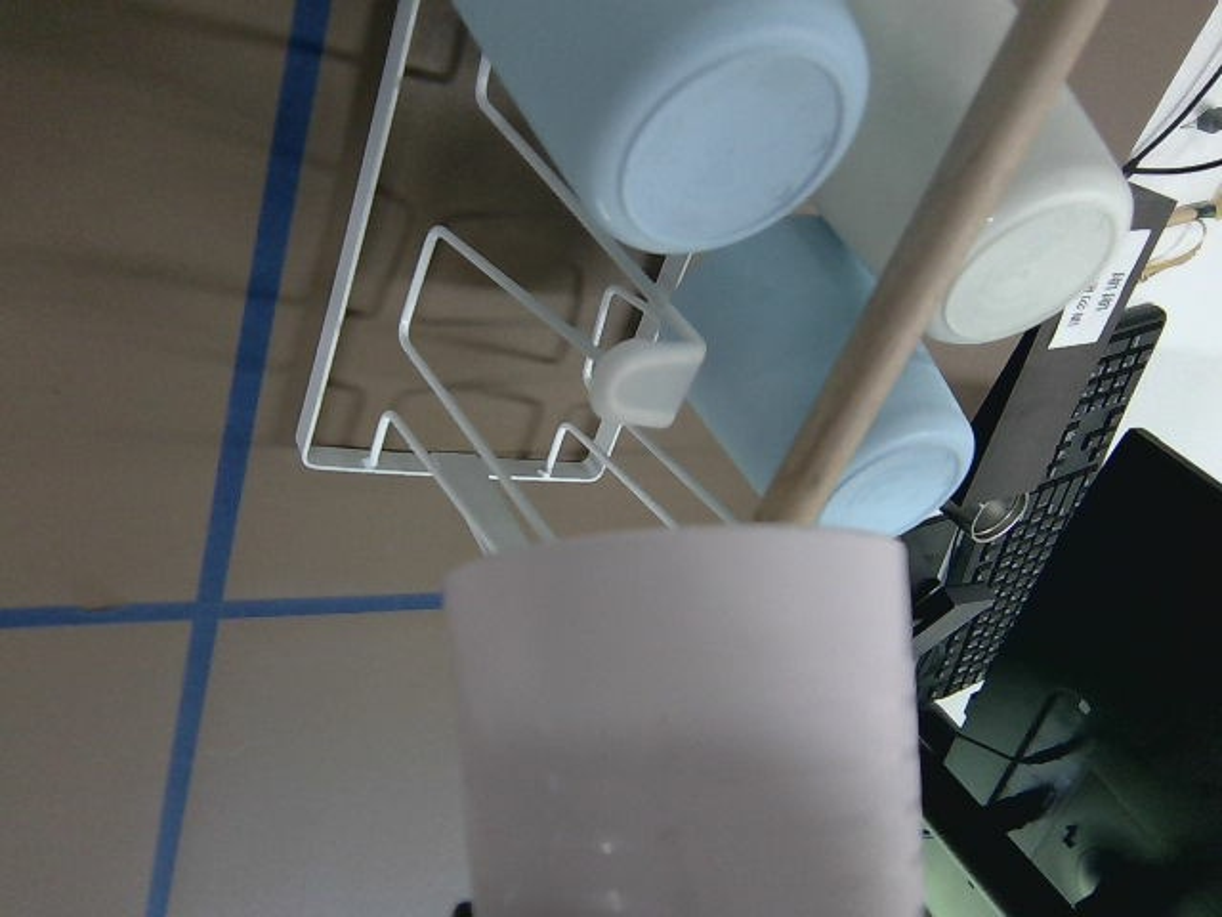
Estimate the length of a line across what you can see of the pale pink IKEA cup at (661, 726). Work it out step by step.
Actual size ≈ 5.2 cm
Edge pixels: (458, 735), (914, 717)
Size in the image = √((914 − 458)² + (735 − 717)²) = 456 px
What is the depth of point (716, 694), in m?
0.084
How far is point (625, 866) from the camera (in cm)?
8.5
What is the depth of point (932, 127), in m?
0.210
